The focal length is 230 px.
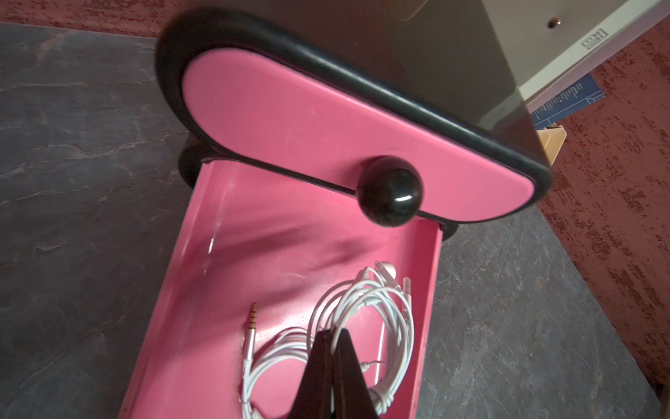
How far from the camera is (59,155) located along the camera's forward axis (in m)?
0.19

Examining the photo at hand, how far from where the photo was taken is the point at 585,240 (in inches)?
19.17

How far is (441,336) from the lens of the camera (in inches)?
10.79

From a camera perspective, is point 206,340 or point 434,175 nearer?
point 434,175

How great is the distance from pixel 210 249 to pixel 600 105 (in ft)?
2.19

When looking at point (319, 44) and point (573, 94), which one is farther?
point (573, 94)

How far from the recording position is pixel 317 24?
3.16 inches

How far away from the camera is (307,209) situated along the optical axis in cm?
17.8

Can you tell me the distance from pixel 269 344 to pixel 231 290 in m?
0.04

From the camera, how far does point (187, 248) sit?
0.12 meters

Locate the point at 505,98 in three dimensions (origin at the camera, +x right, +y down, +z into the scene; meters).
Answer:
(0.092, -0.055, 0.125)

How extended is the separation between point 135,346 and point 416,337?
20.2cm

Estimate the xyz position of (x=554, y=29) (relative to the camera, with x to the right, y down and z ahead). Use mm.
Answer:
(194, -146, 205)

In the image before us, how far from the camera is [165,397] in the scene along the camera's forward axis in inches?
5.30

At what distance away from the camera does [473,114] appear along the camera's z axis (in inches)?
4.02

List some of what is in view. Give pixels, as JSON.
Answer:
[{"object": "white earphones", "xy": [386, 271]}]

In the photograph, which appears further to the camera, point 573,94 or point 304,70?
point 573,94

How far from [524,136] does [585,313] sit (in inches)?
19.69
